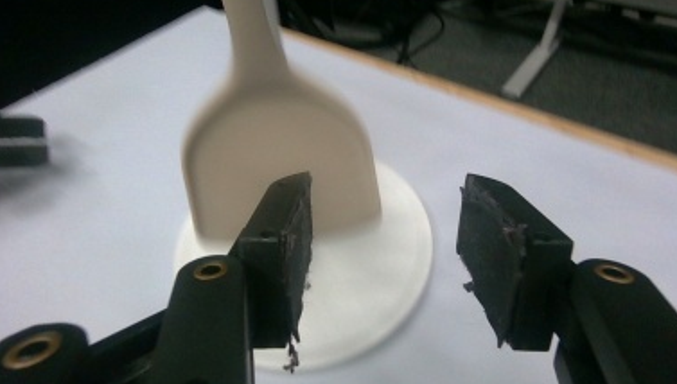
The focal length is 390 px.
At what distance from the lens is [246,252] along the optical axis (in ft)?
0.23

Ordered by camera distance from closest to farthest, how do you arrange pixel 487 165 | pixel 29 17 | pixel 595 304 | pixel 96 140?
1. pixel 595 304
2. pixel 487 165
3. pixel 96 140
4. pixel 29 17

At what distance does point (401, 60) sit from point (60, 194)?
1.50 m

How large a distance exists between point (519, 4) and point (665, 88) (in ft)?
2.63

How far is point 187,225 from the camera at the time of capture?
0.34m

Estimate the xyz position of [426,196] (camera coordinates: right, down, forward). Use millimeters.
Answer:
(80, 4, 353)

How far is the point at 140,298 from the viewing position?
1.014 ft

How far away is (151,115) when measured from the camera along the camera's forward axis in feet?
1.51

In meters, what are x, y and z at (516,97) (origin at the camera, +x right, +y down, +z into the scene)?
(0.665, -0.353, 1.437)

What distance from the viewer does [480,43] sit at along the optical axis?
172.4 cm

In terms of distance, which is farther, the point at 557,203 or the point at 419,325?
the point at 557,203

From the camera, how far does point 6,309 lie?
310 mm

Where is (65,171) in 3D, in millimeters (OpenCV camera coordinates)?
(-282, -21, 408)

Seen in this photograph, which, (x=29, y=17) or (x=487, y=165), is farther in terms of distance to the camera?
(x=29, y=17)

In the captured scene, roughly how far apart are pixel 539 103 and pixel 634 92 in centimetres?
37.4

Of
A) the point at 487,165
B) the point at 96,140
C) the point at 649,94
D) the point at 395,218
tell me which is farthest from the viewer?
the point at 649,94

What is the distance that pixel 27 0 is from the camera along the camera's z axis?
2.974 ft

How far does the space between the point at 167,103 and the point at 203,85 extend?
49 mm

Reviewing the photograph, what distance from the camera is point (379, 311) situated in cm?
27.8

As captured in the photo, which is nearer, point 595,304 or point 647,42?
point 595,304

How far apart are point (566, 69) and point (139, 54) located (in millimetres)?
1612

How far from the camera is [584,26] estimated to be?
1.76 meters

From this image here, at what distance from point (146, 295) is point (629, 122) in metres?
1.60
